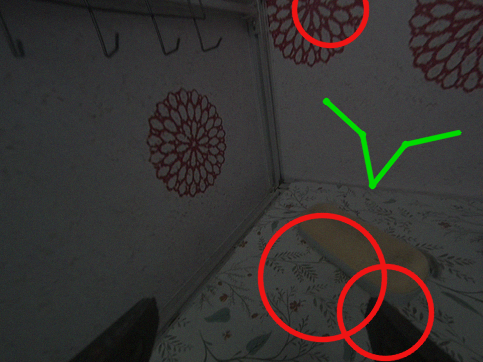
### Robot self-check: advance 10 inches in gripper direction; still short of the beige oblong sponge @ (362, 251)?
no

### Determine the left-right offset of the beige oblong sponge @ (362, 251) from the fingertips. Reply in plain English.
About 5.1 inches to the right, I think.

